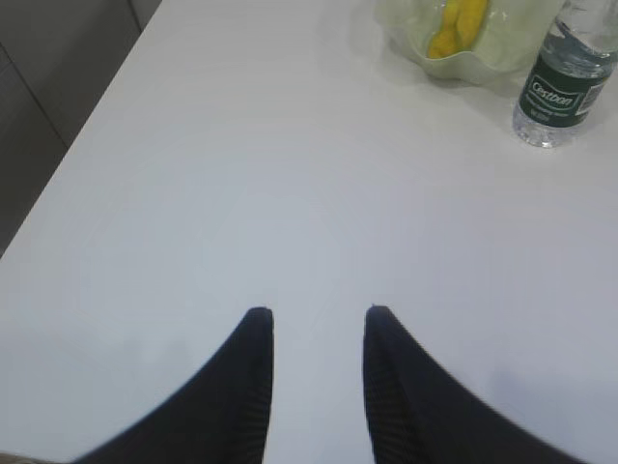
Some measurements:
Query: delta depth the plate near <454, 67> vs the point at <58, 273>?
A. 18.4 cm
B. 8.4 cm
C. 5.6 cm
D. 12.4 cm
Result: B.
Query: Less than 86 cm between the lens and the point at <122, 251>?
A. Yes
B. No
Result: A.
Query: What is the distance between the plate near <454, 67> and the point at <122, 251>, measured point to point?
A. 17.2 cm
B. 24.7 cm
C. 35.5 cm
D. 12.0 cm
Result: C.
